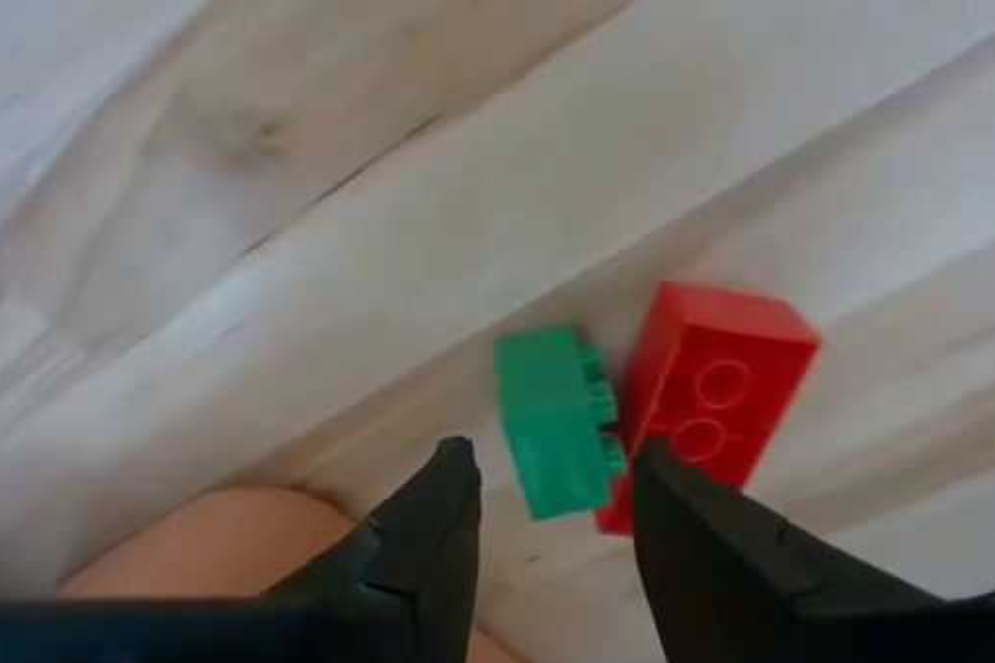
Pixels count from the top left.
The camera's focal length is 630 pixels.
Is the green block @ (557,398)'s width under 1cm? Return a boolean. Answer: false
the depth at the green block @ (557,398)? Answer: 13.2cm
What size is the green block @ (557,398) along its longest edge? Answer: 4.2cm
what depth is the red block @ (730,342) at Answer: 13.3cm
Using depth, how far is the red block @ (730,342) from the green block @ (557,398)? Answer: 3.9cm
